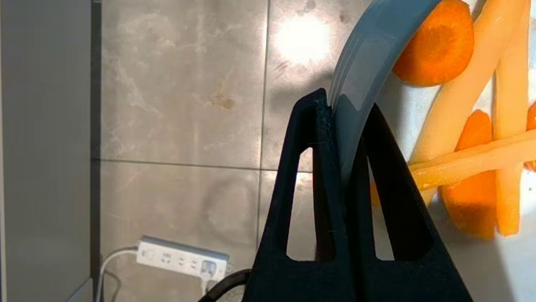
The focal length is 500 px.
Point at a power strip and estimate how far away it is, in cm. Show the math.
Pixel: (201, 263)
Endpoints: (138, 249), (226, 269)
Span in pixels = √((226 - 138)² + (269 - 249)²) = 90 px
True span ≈ 21.0 cm
Distance from the camera = focal length × true span / span in pixels = 500 × 21.0 / 90 = 116.7 cm
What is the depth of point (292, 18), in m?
1.102
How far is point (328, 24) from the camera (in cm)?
110.4
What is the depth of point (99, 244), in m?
1.185
